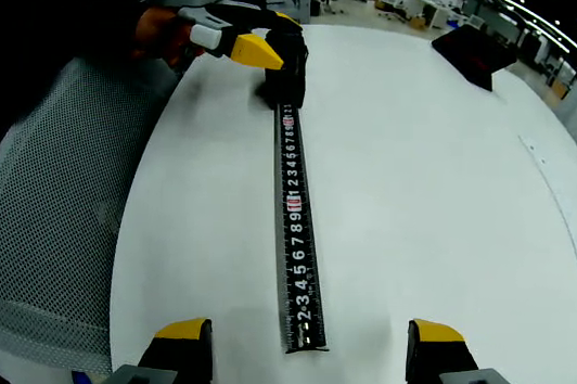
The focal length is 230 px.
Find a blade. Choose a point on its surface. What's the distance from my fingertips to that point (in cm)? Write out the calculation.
Where the fingertips would meet: at (317, 312), depth ≈ 12.5 cm
Blade: at (293, 215), depth ≈ 17.0 cm
Ahead = object depth - fingertip depth = 17.0 - 12.5 = 4.5 cm
Right of the fingertips ≈ -1.7 cm
Down from the fingertips ≈ -5.6 cm
Total distance = sqrt(ahead^2 + right^2 + down^2) = sqrt(4.5^2 + (-1.7)^2 + (-5.6)^2) = 7.4 cm
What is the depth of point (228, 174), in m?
0.195
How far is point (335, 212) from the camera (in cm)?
17.9
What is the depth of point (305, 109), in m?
0.251
